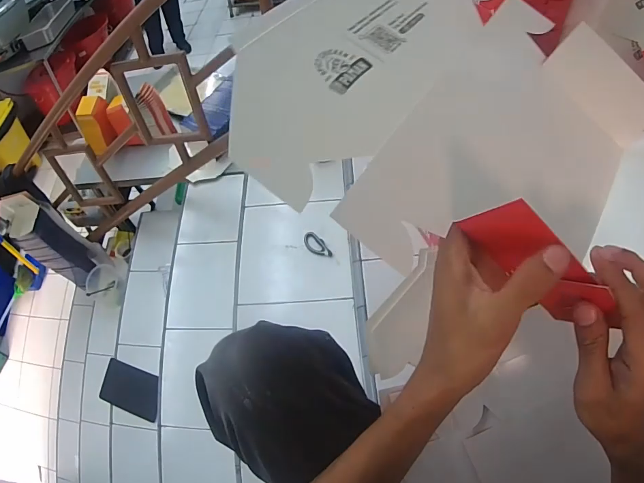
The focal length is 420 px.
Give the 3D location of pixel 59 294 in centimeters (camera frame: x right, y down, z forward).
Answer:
(-158.2, 35.1, 212.2)

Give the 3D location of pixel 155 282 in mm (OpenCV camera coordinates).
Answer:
(-608, 157, 1433)

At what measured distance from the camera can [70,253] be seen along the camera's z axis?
63.83 inches

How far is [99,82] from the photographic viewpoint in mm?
1426

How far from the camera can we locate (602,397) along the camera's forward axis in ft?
0.64

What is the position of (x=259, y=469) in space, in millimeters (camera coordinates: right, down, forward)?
(-62, 195, 320)

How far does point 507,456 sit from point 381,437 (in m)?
0.19

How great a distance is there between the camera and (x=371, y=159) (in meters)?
0.23

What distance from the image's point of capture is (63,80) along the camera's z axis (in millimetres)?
2348

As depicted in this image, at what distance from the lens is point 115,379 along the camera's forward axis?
1.29 m

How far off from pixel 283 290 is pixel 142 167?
2.726 feet

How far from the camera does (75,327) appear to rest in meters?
1.78

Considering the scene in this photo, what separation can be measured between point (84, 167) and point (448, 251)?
1.73 meters

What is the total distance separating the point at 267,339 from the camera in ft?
1.04

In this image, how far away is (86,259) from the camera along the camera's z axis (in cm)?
164.3
